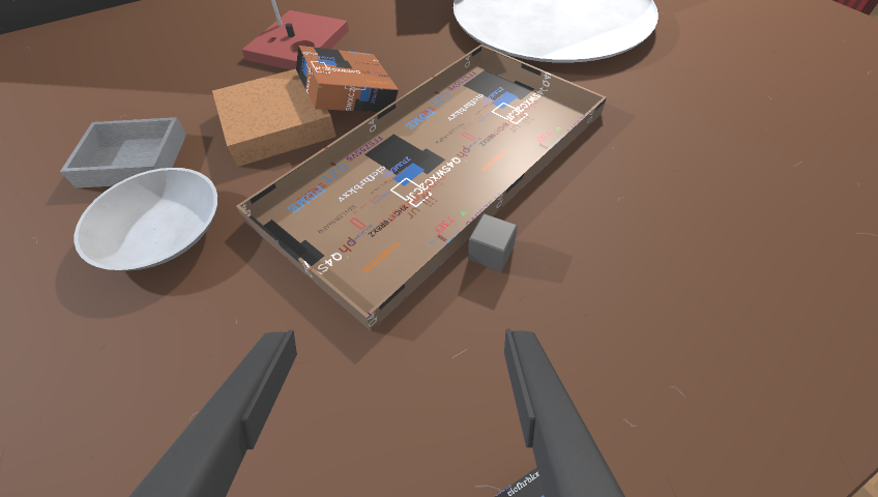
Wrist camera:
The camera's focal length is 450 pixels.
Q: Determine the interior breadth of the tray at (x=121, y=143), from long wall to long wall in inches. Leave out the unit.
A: 2.5
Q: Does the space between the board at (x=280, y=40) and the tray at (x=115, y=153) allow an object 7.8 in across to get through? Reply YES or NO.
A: NO
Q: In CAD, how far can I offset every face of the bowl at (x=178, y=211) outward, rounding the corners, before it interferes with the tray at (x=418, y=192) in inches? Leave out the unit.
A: 0.6
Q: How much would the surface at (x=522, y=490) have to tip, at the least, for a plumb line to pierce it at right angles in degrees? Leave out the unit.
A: 0
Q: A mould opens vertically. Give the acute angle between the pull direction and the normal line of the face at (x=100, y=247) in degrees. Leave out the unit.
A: 41
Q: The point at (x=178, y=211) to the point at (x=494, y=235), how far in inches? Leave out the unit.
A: 11.0
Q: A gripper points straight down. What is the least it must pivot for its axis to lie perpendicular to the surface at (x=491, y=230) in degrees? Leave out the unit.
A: 0
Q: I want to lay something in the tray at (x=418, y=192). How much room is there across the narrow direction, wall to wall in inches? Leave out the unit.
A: 6.2
